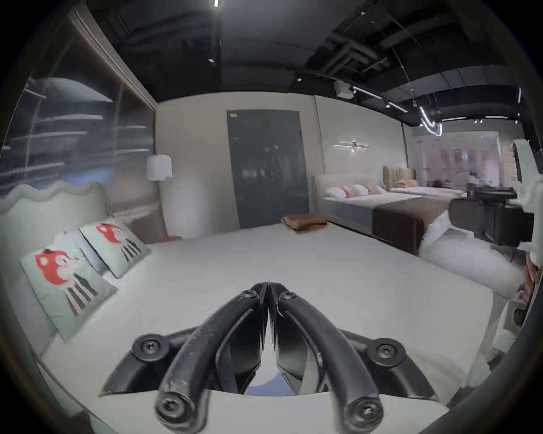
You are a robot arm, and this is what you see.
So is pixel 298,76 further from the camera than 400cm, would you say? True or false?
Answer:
false
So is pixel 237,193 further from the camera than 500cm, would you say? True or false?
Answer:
false
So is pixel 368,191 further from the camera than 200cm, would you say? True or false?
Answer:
true
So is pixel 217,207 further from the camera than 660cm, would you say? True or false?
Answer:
false
